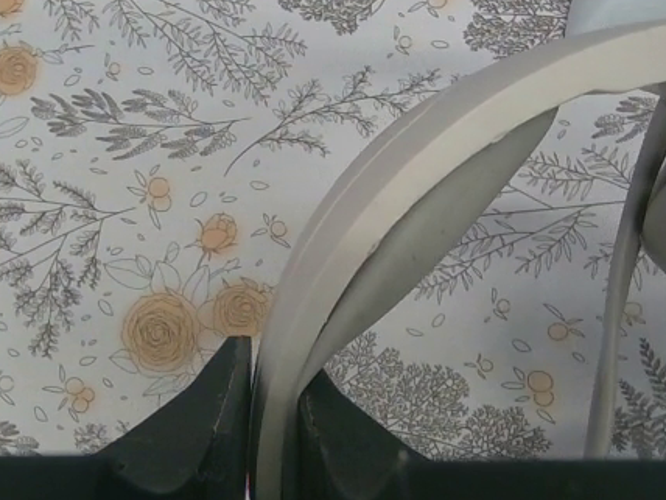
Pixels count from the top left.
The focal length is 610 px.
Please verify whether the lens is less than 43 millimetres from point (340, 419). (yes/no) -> No
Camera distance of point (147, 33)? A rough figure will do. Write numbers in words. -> Three hundred ten millimetres
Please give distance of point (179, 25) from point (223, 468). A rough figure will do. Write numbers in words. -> Two hundred eighty millimetres
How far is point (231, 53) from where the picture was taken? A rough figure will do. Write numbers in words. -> Three hundred eight millimetres
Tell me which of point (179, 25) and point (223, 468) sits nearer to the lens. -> Point (223, 468)
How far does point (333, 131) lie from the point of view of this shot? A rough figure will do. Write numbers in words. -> Three hundred one millimetres
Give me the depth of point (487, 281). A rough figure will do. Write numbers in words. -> Two hundred ninety-one millimetres
